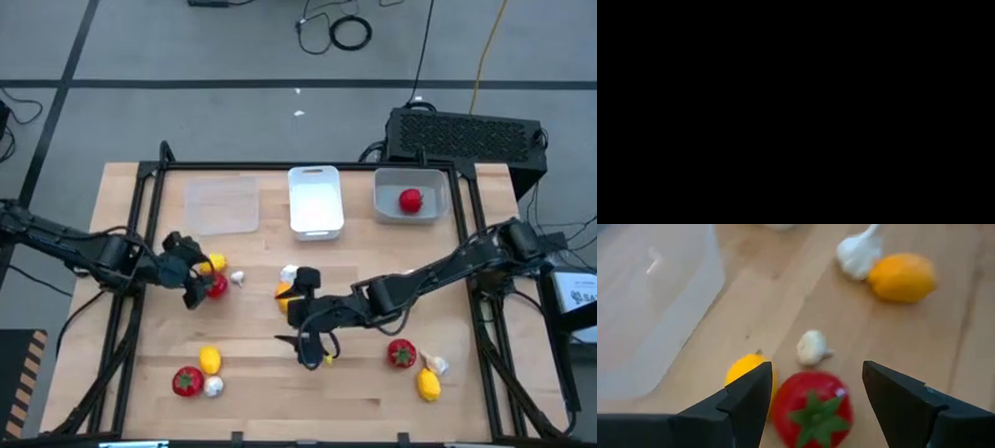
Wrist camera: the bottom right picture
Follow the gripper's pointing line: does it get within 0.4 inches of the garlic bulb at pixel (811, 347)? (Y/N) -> N
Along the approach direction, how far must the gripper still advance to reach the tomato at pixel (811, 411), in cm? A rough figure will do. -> I'd say 2 centimeters.
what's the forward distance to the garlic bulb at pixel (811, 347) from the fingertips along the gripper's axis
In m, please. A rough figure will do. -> Roughly 0.09 meters ahead of the tips.
